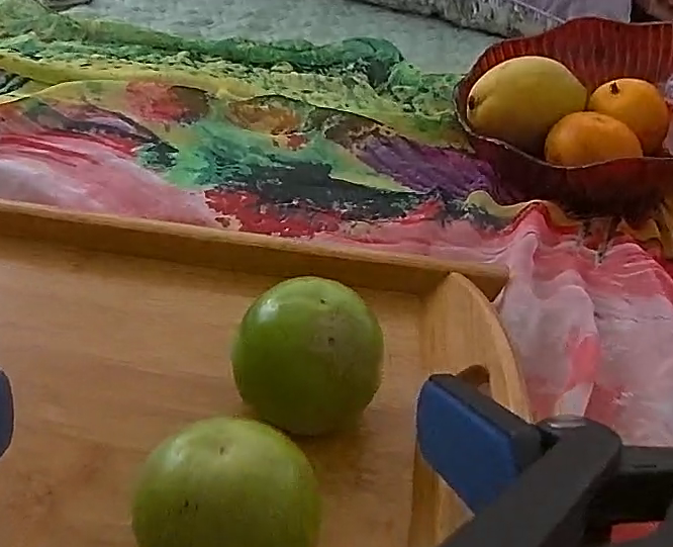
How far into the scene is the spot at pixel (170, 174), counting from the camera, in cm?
about 45.2 cm
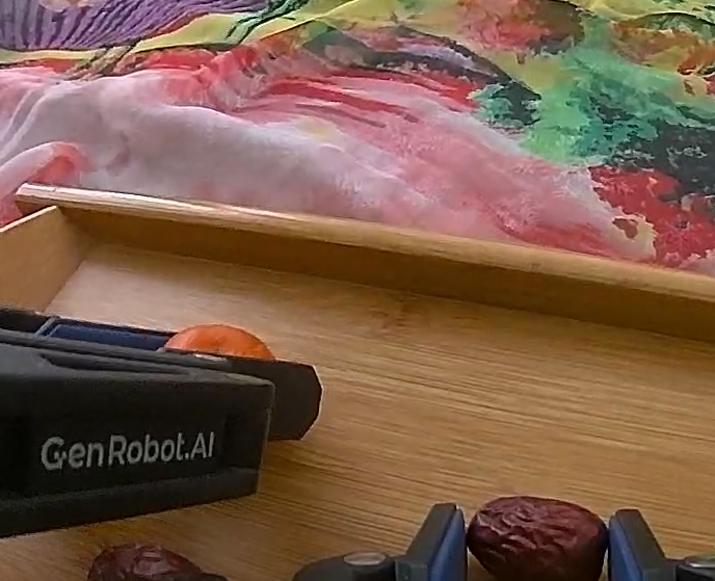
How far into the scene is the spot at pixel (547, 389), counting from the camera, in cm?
about 19.8 cm
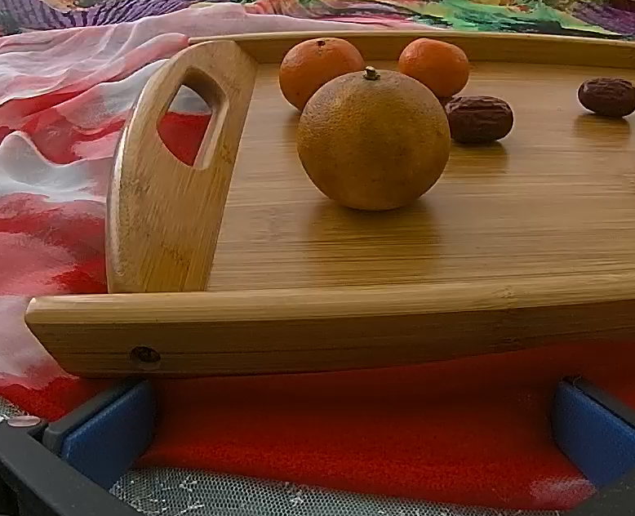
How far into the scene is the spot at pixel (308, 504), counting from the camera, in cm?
about 12.3 cm
